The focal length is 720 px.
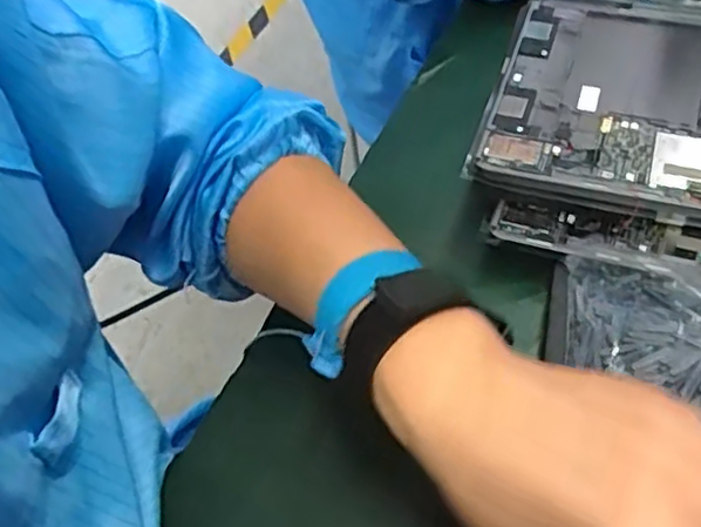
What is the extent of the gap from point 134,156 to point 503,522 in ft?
0.631

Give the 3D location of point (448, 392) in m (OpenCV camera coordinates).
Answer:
(0.035, 0.045, 0.250)

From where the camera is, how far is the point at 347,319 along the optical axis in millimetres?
281

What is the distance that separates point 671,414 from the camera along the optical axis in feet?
0.790

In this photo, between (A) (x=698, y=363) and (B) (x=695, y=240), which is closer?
(A) (x=698, y=363)

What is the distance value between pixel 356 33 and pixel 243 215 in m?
0.437

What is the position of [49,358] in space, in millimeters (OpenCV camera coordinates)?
(-100, 32, 261)

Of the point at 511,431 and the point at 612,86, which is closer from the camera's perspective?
the point at 511,431

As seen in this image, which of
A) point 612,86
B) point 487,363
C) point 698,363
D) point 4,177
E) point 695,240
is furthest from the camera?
point 612,86

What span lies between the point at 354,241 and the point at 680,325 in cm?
16.0

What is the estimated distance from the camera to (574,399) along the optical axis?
0.807 ft

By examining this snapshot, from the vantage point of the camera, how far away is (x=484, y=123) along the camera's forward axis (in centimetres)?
38.1

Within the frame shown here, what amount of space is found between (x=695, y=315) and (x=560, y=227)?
0.268 feet

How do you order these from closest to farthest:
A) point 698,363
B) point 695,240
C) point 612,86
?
point 698,363 → point 695,240 → point 612,86

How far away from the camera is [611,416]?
0.785 ft

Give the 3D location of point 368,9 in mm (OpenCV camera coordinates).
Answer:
(19, -240, 676)

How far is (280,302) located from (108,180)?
0.333 ft

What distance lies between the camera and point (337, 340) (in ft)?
0.943

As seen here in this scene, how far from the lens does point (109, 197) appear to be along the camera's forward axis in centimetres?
28.7

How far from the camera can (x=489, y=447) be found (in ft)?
0.780

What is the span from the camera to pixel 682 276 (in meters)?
0.339

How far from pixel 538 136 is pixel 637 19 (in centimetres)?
12.7

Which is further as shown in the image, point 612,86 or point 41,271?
point 612,86
